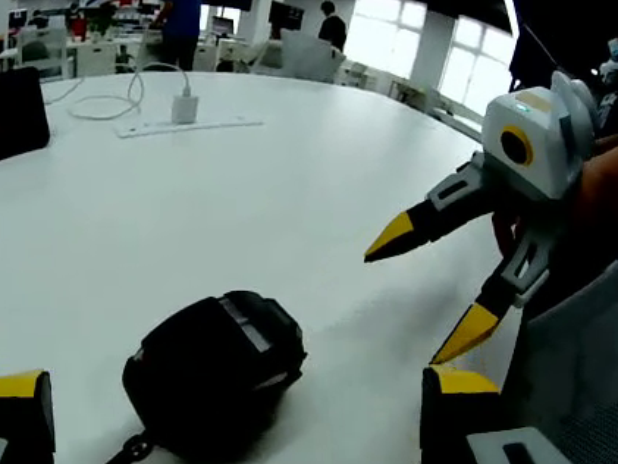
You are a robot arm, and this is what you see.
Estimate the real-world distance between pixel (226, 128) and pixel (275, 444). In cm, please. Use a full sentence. distance from pixel (226, 128) to pixel (275, 444) is roughly 50.4 cm
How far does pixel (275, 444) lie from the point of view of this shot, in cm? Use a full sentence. Measured from the camera, pixel (275, 444) is 15.0 cm away.
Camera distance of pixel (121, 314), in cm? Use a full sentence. From the lens, pixel (121, 314) is about 18.3 cm away.
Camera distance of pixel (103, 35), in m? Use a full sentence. The estimated depth of pixel (103, 35) from the camera is 2.370 m.
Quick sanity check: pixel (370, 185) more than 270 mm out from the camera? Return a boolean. True
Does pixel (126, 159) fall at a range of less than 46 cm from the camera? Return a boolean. True
